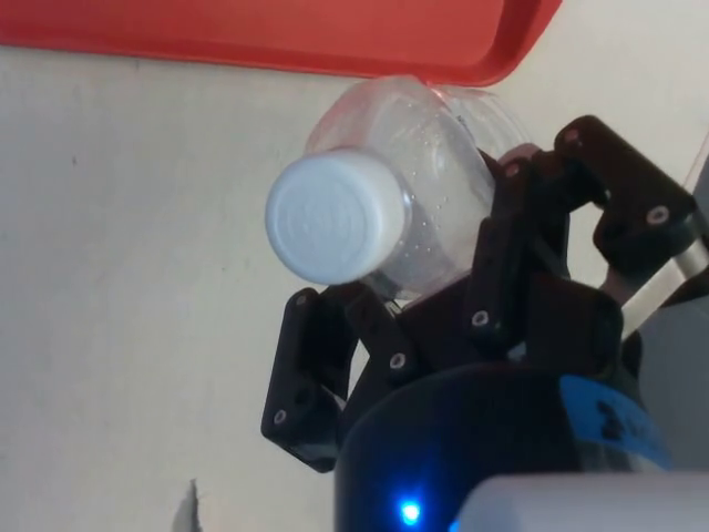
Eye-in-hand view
The camera depth at the surface at 368,17 is 43.0 centimetres.
Measured from the camera, the surface at 48,338 is 47.0 centimetres away.
Measured point to point, the surface at 368,17 and the surface at 48,338 are 30.6 centimetres apart.
The depth of the surface at 37,481 is 53.2 centimetres.
From where the picture was taken, the surface at 674,142 is about 58.8 centimetres away.
